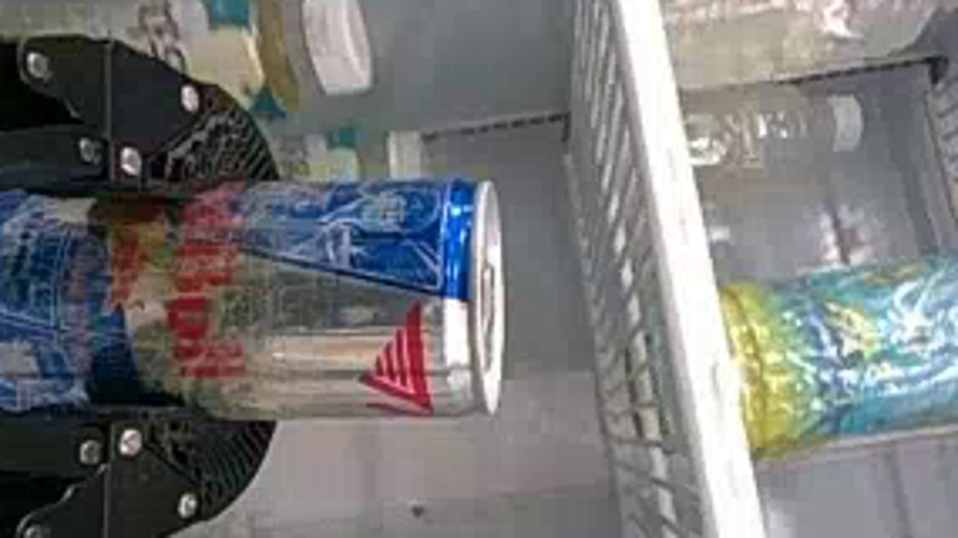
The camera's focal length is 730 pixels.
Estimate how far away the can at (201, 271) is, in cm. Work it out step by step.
Real size ≈ 4.5 cm
Edge pixels: (200, 197), (204, 409)
Apparent size = √((204 - 200)² + (409 - 197)²) = 212 px
Depth = focal length × real size / apparent size = 730 × 4.5 / 212 = 15.5 cm
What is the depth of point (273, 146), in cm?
41.2
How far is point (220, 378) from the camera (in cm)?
14.8
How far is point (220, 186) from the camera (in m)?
0.160
